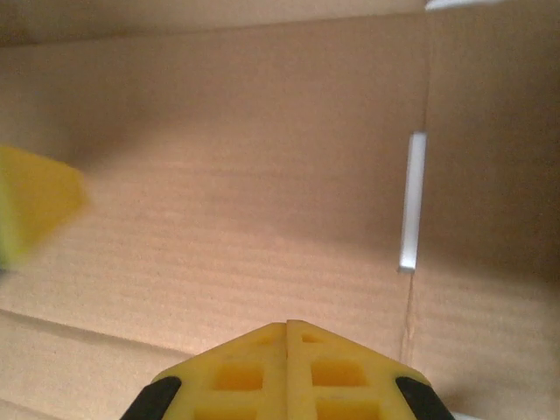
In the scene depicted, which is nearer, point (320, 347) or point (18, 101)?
point (320, 347)

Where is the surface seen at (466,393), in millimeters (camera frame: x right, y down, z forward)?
(73, 70, 133)

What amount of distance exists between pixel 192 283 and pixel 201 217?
0.03m

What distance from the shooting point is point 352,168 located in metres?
0.15

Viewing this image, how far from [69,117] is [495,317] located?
236mm

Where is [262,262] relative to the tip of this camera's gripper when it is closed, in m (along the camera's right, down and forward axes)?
(-0.010, -0.012, 0.067)

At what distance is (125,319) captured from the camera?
0.18 metres

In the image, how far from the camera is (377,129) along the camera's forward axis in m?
0.15

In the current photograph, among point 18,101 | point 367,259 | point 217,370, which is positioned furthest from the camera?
point 18,101

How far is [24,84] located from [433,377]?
27.2cm

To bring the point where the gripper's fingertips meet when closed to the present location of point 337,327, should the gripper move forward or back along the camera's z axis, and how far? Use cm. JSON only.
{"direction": "forward", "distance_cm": 5.6}

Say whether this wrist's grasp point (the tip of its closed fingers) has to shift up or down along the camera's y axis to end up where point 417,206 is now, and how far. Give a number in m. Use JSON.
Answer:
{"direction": "up", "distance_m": 0.037}

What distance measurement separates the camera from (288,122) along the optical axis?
15.9 cm

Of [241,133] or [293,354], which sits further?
[241,133]

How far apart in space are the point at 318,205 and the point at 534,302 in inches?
3.53

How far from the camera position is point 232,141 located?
167 mm

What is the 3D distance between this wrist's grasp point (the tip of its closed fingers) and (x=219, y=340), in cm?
8.2

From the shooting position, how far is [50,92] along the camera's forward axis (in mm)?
204

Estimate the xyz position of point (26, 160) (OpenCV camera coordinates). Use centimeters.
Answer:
(-7.7, -1.6, 10.3)

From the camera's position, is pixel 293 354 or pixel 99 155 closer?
pixel 293 354

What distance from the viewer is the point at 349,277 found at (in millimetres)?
148

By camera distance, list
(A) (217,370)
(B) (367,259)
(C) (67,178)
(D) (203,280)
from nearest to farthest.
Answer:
(A) (217,370)
(C) (67,178)
(B) (367,259)
(D) (203,280)

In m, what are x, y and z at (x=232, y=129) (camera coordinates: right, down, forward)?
(-0.023, -0.041, 0.167)

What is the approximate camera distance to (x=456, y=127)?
138 millimetres

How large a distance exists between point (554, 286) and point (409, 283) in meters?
0.05

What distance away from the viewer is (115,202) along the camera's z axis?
0.19 m

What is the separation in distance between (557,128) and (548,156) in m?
0.01
